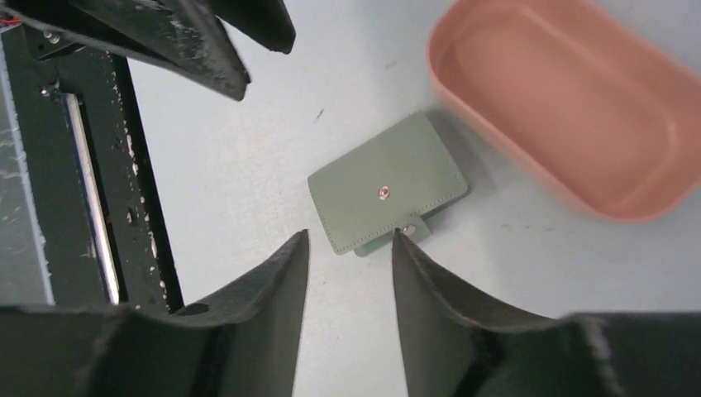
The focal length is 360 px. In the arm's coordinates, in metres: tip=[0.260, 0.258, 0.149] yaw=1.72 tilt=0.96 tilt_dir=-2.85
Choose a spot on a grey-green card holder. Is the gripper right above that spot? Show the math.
Grey-green card holder: at (395, 179)
Spot straight below the gripper: (379, 230)
Error right in the image: about 0.011 m
Error up in the image: about 0.037 m
Image right, in the arm's axes = (cos(yaw), sin(yaw)) = (cos(1.72), sin(1.72)) = (-0.149, 0.989)
Image up, in the arm's axes = (-sin(yaw), cos(yaw)) = (-0.989, -0.149)
Move = error right * image right + error up * image up = 0.011 * (-0.149, 0.989) + 0.037 * (-0.989, -0.149) = (-0.038, 0.005) m
New position = tip + move = (0.260, 0.258) + (-0.038, 0.005) = (0.222, 0.263) m
Distance to move = sqrt((-0.038)^2 + 0.005^2) = 0.038 m
Lined up (within 0.02 m)? 0.038 >= 0.02, so no
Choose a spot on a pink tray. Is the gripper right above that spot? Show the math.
Pink tray: at (583, 102)
Spot straight below the gripper: (379, 230)
Error right in the image: about 0.146 m
Error up in the image: about 0.093 m
Image right, in the arm's axes = (cos(yaw), sin(yaw)) = (cos(1.72), sin(1.72)) = (-0.149, 0.989)
Image up, in the arm's axes = (-sin(yaw), cos(yaw)) = (-0.989, -0.149)
Move = error right * image right + error up * image up = 0.146 * (-0.149, 0.989) + 0.093 * (-0.989, -0.149) = (-0.114, 0.131) m
New position = tip + move = (0.260, 0.258) + (-0.114, 0.131) = (0.146, 0.389) m
Distance to move = sqrt((-0.114)^2 + 0.131^2) = 0.174 m
Lined up (within 0.02 m)? 0.174 >= 0.02, so no
